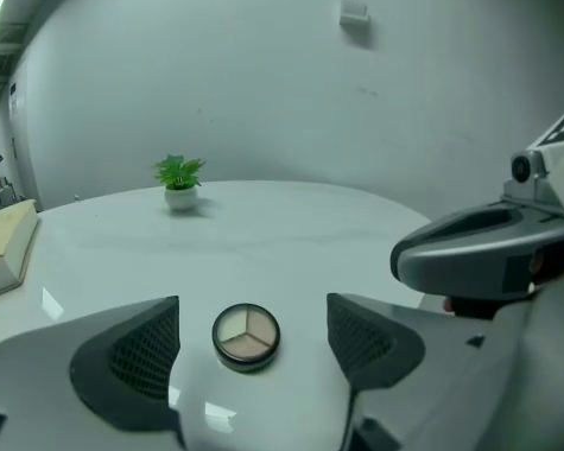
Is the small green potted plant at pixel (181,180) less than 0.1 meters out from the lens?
No
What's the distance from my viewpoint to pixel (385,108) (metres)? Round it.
0.49 meters
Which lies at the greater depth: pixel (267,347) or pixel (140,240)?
Pixel (140,240)
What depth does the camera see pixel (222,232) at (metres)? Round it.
0.27 meters
